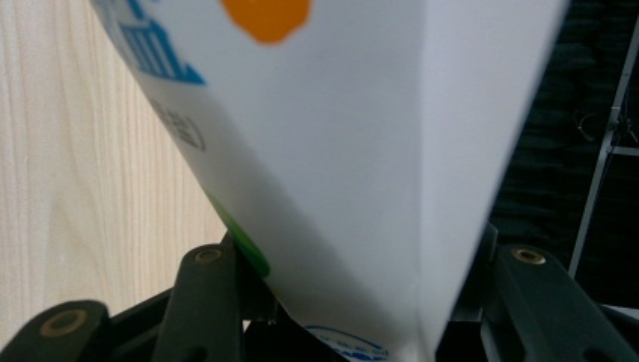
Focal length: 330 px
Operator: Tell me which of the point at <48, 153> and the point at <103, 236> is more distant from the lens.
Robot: the point at <103, 236>
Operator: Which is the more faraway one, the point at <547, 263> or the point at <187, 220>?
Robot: the point at <187, 220>
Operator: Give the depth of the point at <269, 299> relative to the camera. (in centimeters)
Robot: 7.9 centimeters
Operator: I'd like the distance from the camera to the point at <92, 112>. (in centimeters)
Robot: 20.0 centimeters
